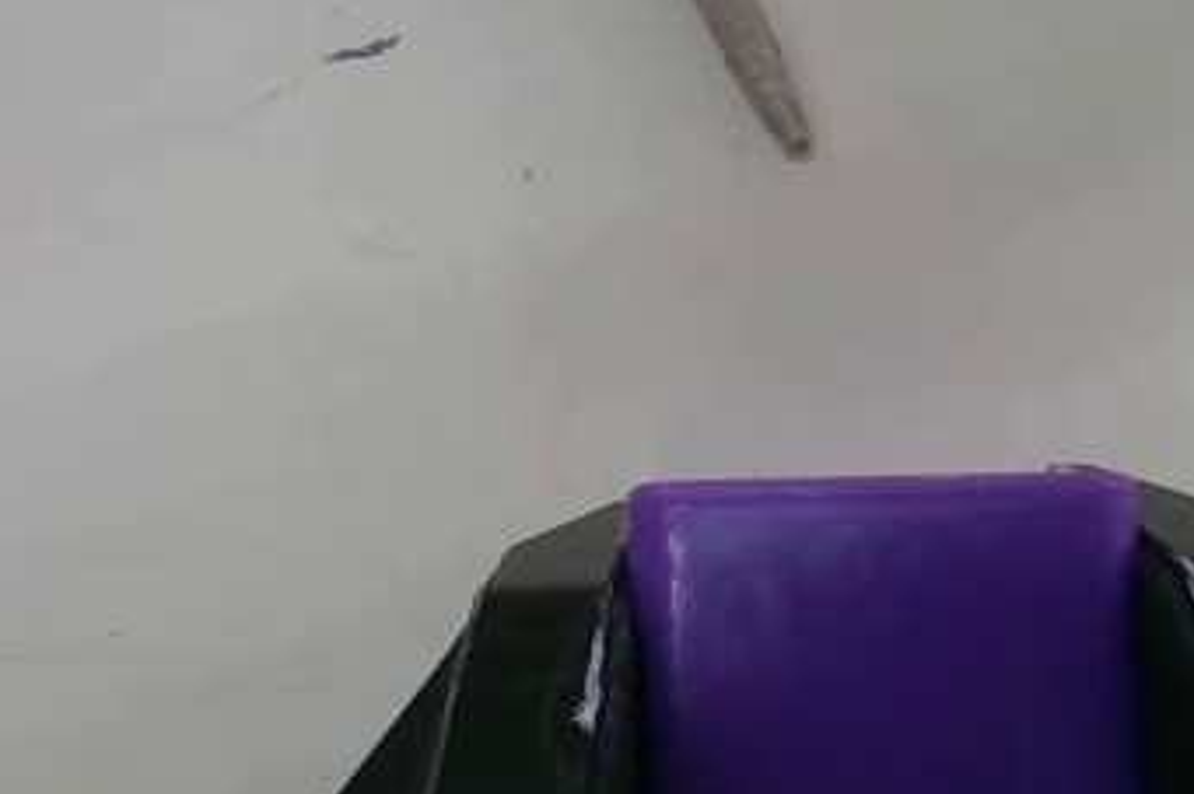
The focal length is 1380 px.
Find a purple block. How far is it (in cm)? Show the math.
Location: (891, 666)
Edges: (646, 748), (1136, 735)
Span in the image = √((1136 − 646)² + (748 − 735)²) = 490 px
Real span ≈ 2.8 cm
Depth = focal length × real span ÷ span in the image = 1380 × 2.8 ÷ 490 = 7.9 cm
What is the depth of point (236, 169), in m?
0.115
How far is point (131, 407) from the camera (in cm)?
10.8
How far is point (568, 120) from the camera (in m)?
0.116
